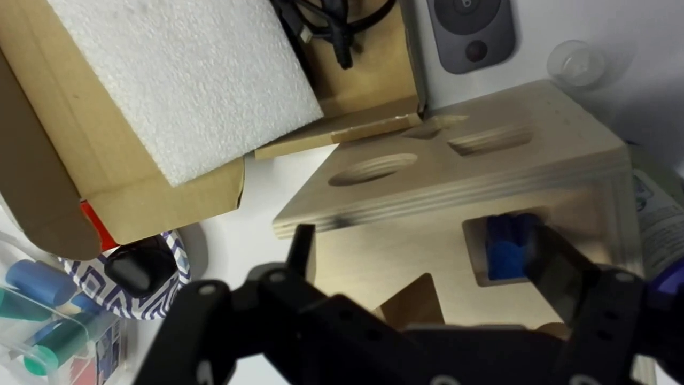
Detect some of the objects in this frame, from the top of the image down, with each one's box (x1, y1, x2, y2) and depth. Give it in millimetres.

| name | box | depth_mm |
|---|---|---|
| white foam sheet | [48, 0, 322, 186] | 246 |
| cardboard box | [255, 0, 425, 159] | 280 |
| gray remote control | [428, 0, 516, 74] | 247 |
| cardboard box | [0, 0, 244, 260] | 260 |
| black cable | [293, 0, 396, 70] | 233 |
| clear plastic container | [547, 40, 606, 87] | 240 |
| wooden shape sorter box | [274, 81, 641, 328] | 158 |
| blue block | [485, 213, 541, 281] | 260 |
| blue patterned bowl | [59, 230, 191, 320] | 405 |
| clear plastic container | [0, 242, 127, 385] | 370 |
| green marker | [0, 288, 53, 321] | 401 |
| green marker | [24, 313, 98, 376] | 353 |

